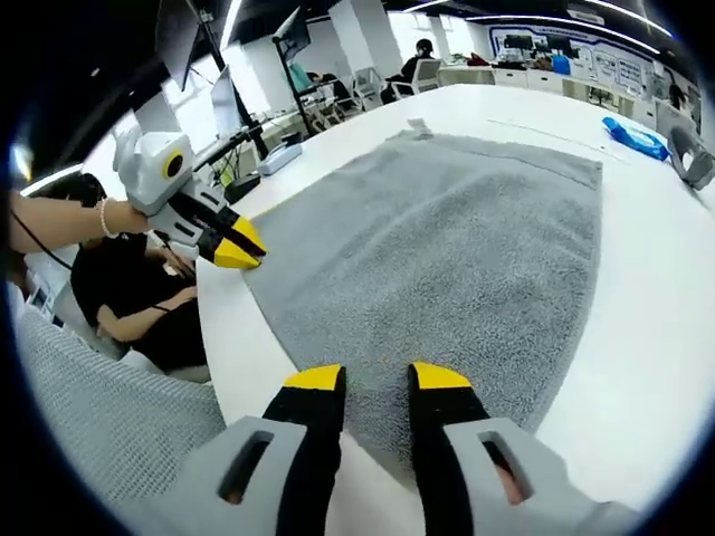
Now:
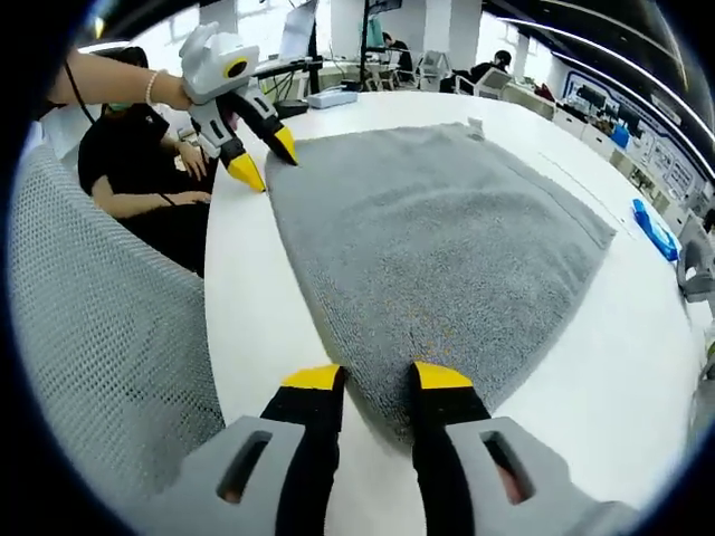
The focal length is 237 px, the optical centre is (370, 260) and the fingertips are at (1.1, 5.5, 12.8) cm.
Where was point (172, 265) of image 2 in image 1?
[181, 383]
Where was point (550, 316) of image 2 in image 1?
[569, 299]
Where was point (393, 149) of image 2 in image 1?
[346, 188]
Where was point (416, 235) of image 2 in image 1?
[392, 275]
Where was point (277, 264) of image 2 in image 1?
[268, 351]
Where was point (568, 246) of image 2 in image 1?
[559, 206]
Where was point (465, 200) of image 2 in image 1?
[432, 212]
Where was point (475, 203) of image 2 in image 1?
[444, 211]
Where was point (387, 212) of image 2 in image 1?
[357, 262]
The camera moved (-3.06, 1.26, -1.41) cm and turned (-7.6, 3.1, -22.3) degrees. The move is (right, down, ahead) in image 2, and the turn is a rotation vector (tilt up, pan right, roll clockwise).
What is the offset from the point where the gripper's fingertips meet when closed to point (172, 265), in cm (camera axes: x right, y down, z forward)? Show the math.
In image 1: (181, 383)
Lens distortion: too large to triangulate
Estimated depth: about 14.3 cm
Right of the camera: about -16.2 cm
Down from the camera: about 0.4 cm
From the fingertips = (right, down, depth) - fingertips = (-16.2, 0.4, 14.3) - (1.1, 5.5, 12.8) = (-17.3, -5.1, 1.5) cm
Between the fingers? no
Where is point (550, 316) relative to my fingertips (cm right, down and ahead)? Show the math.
In image 1: (569, 299)
Lens distortion: too large to triangulate
Estimated depth: about 13.9 cm
Right of the camera: about 13.8 cm
Down from the camera: about 4.3 cm
From the fingertips = (right, down, depth) - fingertips = (13.8, 4.3, 13.9) - (1.1, 5.5, 12.8) = (12.7, -1.2, 1.1) cm
Between the fingers? no
